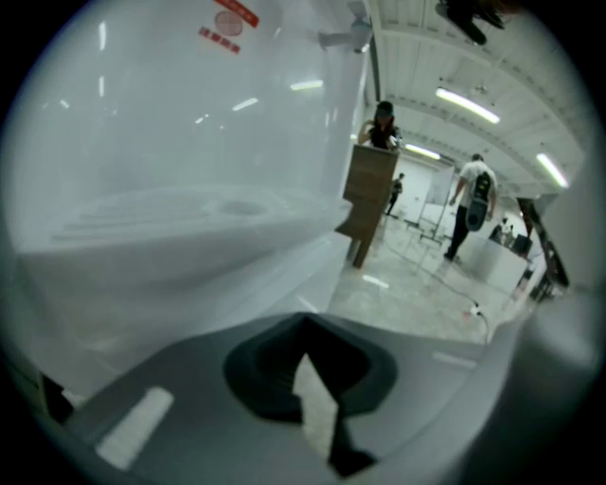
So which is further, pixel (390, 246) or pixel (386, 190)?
pixel (390, 246)
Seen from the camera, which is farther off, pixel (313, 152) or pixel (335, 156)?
pixel (335, 156)
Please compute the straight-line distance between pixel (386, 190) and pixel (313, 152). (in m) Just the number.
0.755
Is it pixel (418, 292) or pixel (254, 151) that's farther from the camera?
pixel (418, 292)
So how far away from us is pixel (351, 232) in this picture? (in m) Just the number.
0.874
